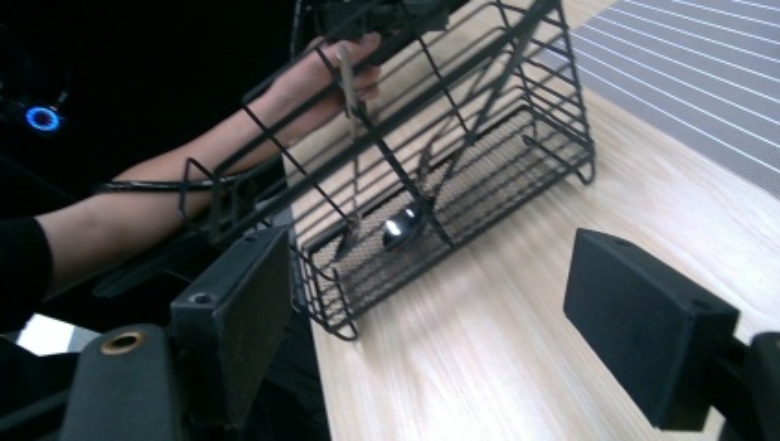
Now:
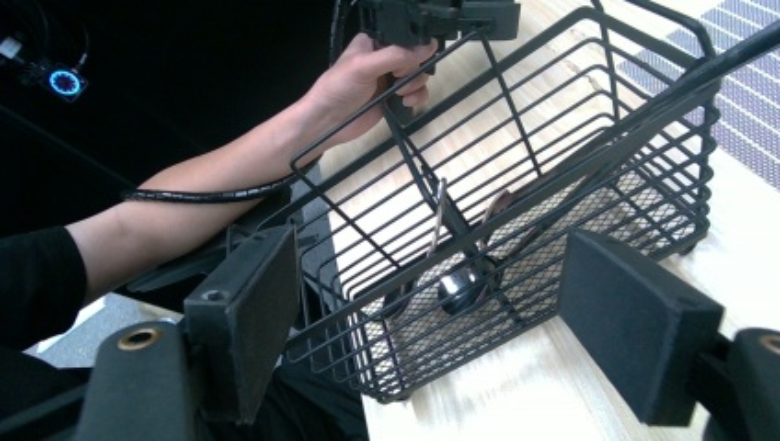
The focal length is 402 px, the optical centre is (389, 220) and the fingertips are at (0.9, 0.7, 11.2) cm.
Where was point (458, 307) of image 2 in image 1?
[401, 246]
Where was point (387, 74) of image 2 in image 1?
[338, 66]
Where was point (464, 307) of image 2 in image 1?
[405, 245]
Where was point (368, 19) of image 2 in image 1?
[323, 22]
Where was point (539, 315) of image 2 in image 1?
[468, 238]
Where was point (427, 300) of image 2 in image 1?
[374, 246]
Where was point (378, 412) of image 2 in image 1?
[326, 342]
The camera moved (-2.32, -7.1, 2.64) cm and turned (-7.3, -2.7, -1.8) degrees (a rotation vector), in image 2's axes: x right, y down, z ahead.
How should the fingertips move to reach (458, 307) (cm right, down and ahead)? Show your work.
Same point in image 1: (401, 246)
Lens distortion: small
Corrected for the turn = (401, 246) rotated by (7.3, 2.7, 1.8) degrees = (420, 195)
Parallax in y = 195 - 307 = -112 px
Pixels from centre = 195 - 220 = -25 px
Depth = (focal length * move down - pixels from centre * move ahead) / parallax = (402 * (-7.1) - (-25) * 2.64) / (-112) = (-2854.2 - (-66)) / (-112) = -2788.2 / (-112) = 24.9 cm
Right of the camera = (x - centre x) * depth / focal length = (458 - 389) * 24.9 / 402 = 4.3 cm
Down from the camera = (y - centre y) * depth / focal length = (307 - 220) * 24.9 / 402 = 5.4 cm
Offset = (right, down, depth) - fingertips = (4.3, 5.4, 24.9) - (0.9, 0.7, 11.2) = (3.4, 4.7, 13.7) cm
Would the fingertips close on that exact spot? no
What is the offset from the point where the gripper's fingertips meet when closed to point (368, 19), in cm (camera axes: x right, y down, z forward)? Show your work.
Same point in image 1: (323, 22)
Lens distortion: small
Corrected for the turn = (323, 22) rotated by (7.3, 2.7, 1.8) degrees = (346, -47)
Parallax in y = -47 - 19 = -66 px
Pixels from centre = -47 - 220 = -267 px
Depth = (focal length * move down - pixels from centre * move ahead) / parallax = (402 * (-7.1) - (-267) * 2.64) / (-66) = (-2854.2 - (-704.88)) / (-66) = -2149.32 / (-66) = 32.6 cm
Right of the camera ≈ -1.7 cm
Down from the camera ≈ -16.5 cm
Offset = (right, down, depth) - fingertips = (-1.7, -16.5, 32.6) - (0.9, 0.7, 11.2) = (-2.6, -17.2, 21.4) cm
Would the fingertips close on that exact spot? no
